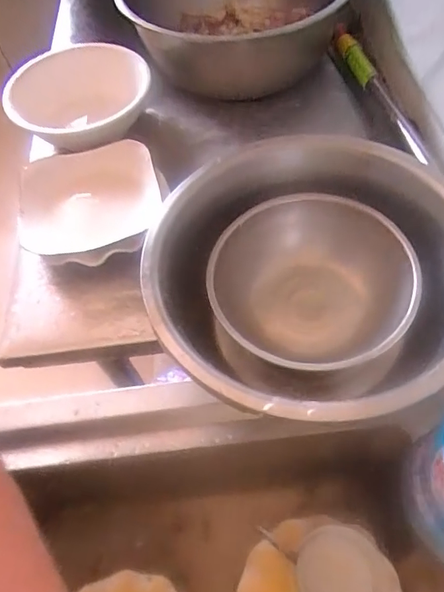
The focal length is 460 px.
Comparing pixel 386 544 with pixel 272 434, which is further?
pixel 386 544

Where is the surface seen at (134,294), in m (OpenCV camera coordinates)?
(-0.112, -0.002, 0.596)

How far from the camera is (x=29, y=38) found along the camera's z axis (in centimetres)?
118.9

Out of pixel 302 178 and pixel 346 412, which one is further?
pixel 302 178

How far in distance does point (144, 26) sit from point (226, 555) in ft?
2.580

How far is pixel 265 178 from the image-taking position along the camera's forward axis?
0.579 metres

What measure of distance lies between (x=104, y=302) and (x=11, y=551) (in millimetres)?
346

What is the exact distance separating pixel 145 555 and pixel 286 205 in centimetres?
53.4

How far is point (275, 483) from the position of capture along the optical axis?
676mm

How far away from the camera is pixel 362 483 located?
2.104 feet

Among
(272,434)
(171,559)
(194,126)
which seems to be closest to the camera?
(272,434)

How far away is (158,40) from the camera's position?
27.69 inches

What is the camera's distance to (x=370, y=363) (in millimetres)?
512

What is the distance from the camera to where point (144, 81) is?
28.35 inches

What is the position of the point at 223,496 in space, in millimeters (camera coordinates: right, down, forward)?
(3, 299, 687)

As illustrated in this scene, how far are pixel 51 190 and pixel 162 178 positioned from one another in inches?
6.78

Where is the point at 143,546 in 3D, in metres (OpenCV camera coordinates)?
(-0.115, 0.366, 0.674)

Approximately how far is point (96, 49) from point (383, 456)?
783mm

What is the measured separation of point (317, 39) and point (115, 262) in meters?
0.469

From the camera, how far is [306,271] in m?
0.576

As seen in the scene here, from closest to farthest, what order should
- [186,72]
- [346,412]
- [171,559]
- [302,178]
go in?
[346,412] < [302,178] < [171,559] < [186,72]

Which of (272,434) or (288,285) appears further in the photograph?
(288,285)

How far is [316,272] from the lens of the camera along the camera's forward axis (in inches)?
22.50
